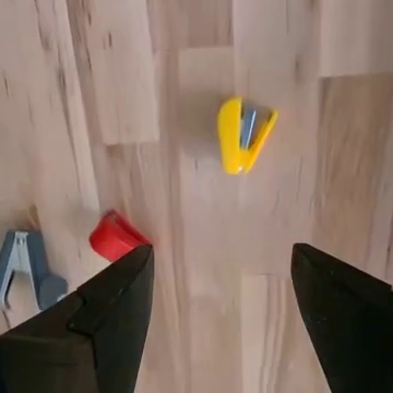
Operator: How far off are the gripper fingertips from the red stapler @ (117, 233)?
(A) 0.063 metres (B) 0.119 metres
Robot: B
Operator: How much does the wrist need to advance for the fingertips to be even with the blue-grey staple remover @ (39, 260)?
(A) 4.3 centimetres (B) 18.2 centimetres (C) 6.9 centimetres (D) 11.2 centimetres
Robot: D
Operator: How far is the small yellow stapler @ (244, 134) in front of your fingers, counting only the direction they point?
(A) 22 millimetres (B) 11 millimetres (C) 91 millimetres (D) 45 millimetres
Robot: C
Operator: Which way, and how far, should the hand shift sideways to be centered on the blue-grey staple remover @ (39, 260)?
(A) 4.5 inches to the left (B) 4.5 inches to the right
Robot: A
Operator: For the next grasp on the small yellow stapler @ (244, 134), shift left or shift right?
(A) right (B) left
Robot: A
